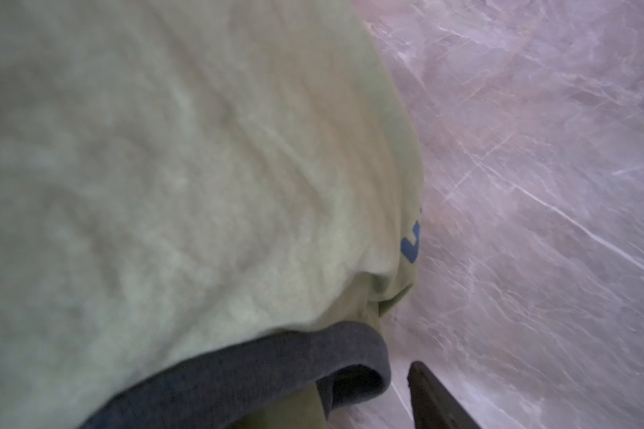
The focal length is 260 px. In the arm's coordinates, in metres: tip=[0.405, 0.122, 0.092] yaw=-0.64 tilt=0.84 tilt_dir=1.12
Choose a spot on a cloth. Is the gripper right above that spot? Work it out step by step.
Cloth: at (174, 413)
Spot straight below the gripper: (343, 356)
Offset right in the picture ≈ -0.022 m
Offset up in the picture ≈ 0.000 m
Picture right, in the arm's axes = (cos(yaw), sin(yaw)) = (cos(-0.64), sin(-0.64)) = (0.802, -0.597)
Picture up, in the arm's axes = (-sin(yaw), cos(yaw)) = (0.597, 0.802)
Move = offset right × picture right + offset up × picture up = -0.022 × (0.802, -0.597) + 0.000 × (0.597, 0.802) = (-0.018, 0.013) m
Target = tip + move = (0.405, 0.122) + (-0.018, 0.013) = (0.387, 0.135) m
Distance to move = √((-0.018)² + 0.013²) = 0.022 m
Lined up (within 0.02 m)? 0.022 ≥ 0.02, so no
